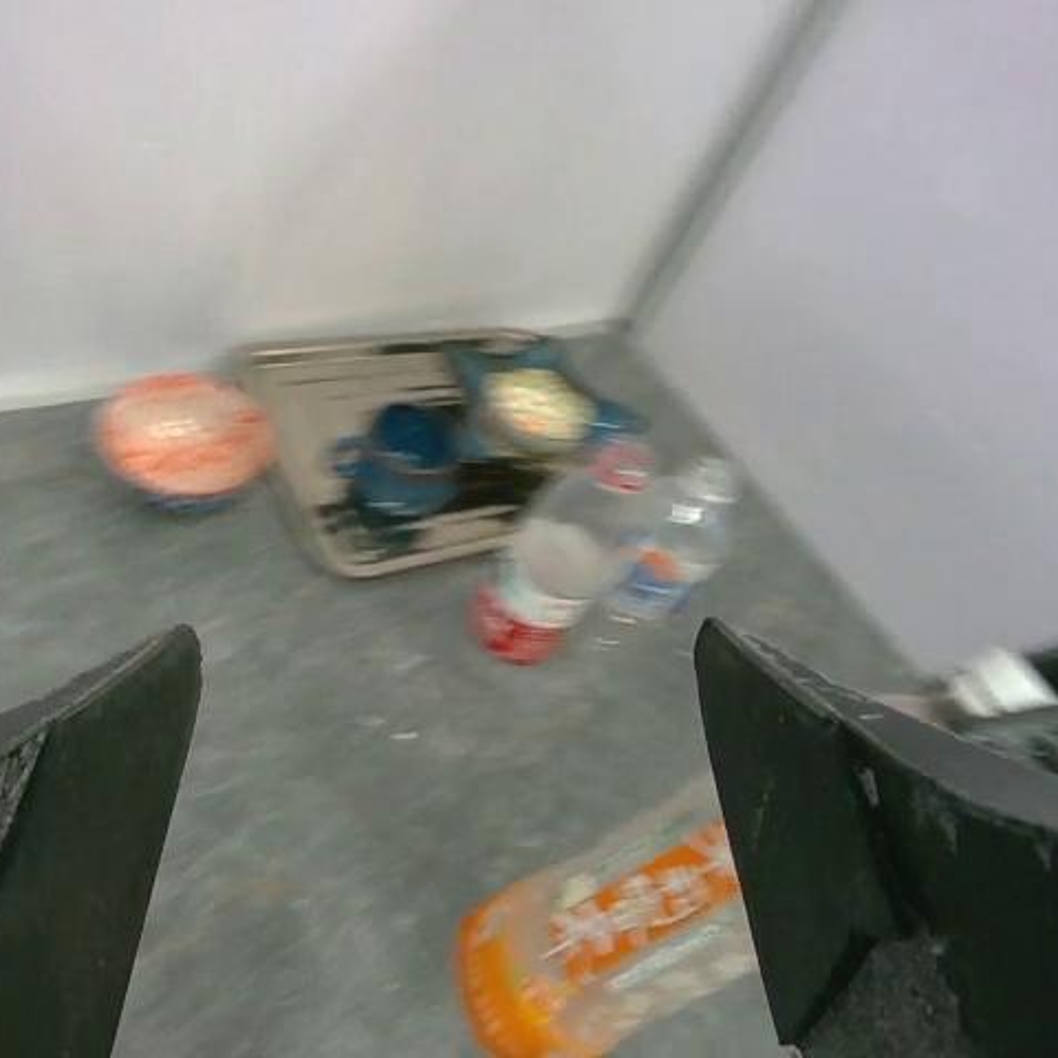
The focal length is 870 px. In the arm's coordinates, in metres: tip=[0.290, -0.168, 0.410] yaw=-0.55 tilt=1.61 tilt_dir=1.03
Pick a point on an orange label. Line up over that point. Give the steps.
Orange label: at (620, 937)
Going straight down, the gripper lands: below the picture
Offset right in the picture ≈ 0.105 m
Offset up in the picture ≈ 0.002 m
Picture right, in the arm's axes = (cos(yaw), sin(yaw)) = (cos(-0.55), sin(-0.55)) = (0.853, -0.523)
Picture up, in the arm's axes = (-sin(yaw), cos(yaw)) = (0.523, 0.853)
Move = offset right · picture right + offset up · picture up = 0.105 · (0.853, -0.523) + 0.002 · (0.523, 0.853) = (0.091, -0.053) m
Goal = tip + move = (0.290, -0.168) + (0.091, -0.053) = (0.381, -0.221) m
Length of the move = √(0.091² + (-0.053)²) = 0.105 m
Already lined up (within 0.02 m)? 0.105 ≥ 0.02, so no
